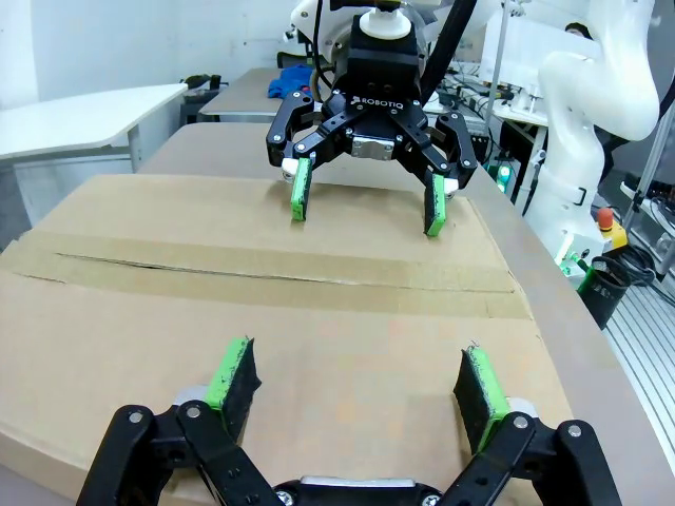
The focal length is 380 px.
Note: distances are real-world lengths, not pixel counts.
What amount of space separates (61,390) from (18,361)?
1.39 inches

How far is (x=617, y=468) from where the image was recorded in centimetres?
20.7

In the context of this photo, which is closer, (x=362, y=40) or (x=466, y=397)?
(x=466, y=397)

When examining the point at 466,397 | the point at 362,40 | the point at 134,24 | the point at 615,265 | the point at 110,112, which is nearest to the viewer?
the point at 466,397

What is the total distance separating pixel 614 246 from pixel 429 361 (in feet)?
2.429

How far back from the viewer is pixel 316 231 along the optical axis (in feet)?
0.795

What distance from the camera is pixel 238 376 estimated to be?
0.384ft

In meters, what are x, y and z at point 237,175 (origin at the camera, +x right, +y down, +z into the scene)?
(-0.149, -0.124, 0.550)

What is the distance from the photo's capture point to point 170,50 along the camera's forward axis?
2276 millimetres

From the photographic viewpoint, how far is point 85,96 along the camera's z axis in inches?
42.84

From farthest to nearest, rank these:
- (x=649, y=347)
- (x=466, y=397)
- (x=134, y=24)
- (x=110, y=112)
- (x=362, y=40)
(x=134, y=24)
(x=110, y=112)
(x=649, y=347)
(x=362, y=40)
(x=466, y=397)

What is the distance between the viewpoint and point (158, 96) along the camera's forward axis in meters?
1.000

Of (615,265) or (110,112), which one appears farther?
(110,112)

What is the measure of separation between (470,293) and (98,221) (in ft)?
0.812

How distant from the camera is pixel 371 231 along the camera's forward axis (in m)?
0.252

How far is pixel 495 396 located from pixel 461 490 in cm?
4.1

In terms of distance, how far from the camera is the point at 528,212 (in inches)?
25.13

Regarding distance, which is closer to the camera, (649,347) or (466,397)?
(466,397)

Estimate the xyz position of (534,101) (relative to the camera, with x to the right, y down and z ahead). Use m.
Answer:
(0.897, -0.716, 1.485)

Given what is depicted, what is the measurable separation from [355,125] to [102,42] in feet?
6.409

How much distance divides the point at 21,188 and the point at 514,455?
1.655 metres

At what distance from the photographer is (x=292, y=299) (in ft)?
0.616

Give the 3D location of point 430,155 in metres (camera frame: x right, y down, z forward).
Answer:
(0.065, -0.072, 0.255)
